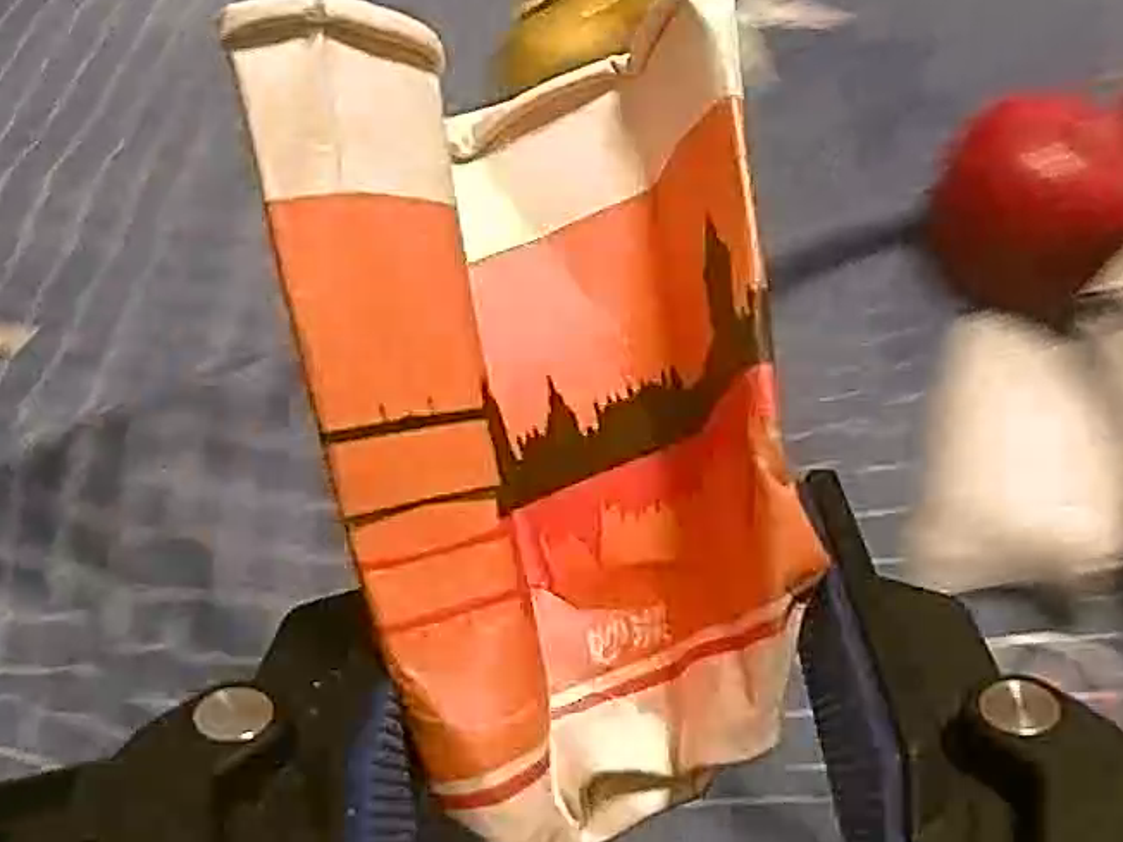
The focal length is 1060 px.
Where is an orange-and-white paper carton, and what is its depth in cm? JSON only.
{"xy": [519, 291], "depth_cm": 9.1}
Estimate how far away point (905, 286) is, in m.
0.318
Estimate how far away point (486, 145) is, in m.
0.094
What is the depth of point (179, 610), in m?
0.172
